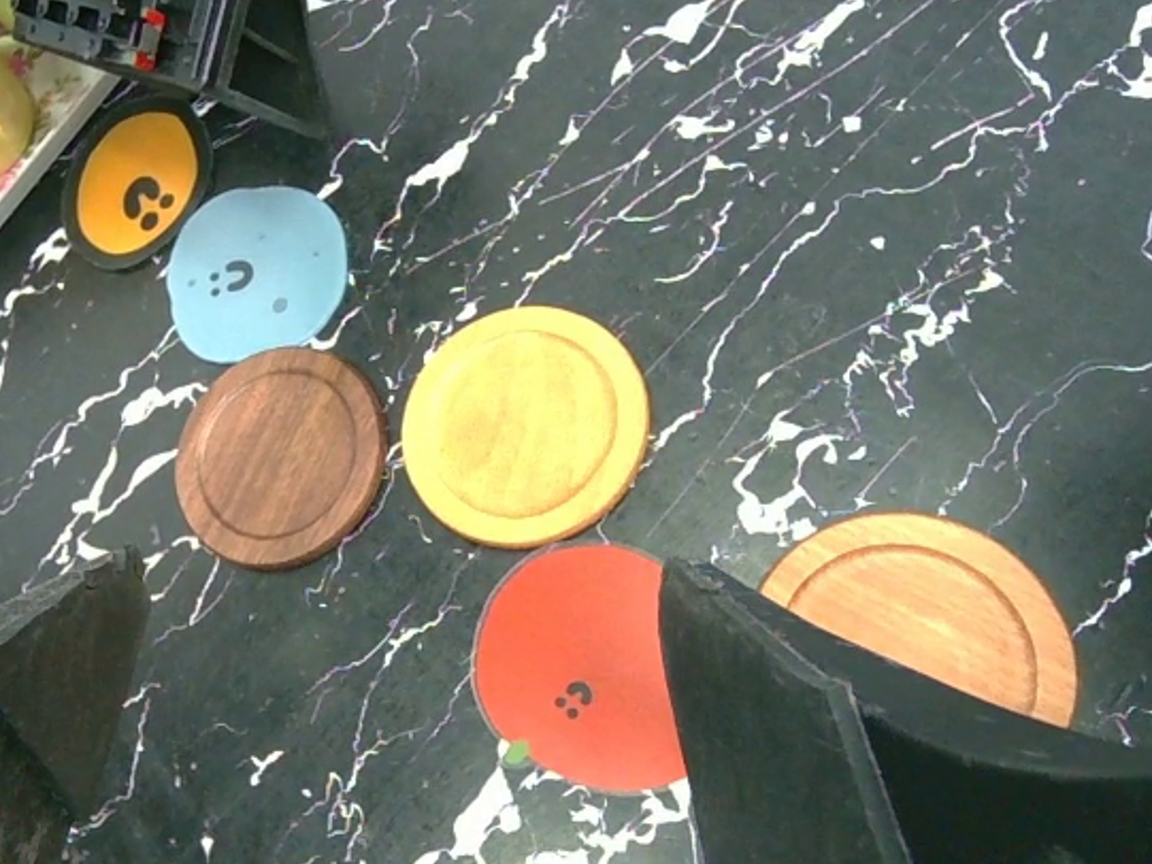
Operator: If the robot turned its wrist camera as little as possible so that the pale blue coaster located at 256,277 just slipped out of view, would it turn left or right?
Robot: right
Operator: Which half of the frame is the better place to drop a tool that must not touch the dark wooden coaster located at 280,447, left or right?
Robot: right
